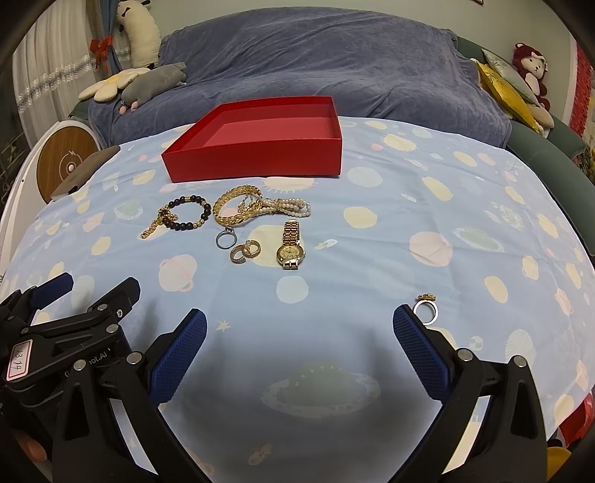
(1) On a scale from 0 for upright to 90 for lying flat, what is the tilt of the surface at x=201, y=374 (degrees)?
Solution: Approximately 90 deg.
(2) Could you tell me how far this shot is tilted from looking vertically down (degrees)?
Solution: Approximately 41 deg.
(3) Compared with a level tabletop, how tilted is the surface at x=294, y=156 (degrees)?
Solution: Approximately 89 deg.
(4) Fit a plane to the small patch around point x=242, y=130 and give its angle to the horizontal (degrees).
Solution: Approximately 1 deg.
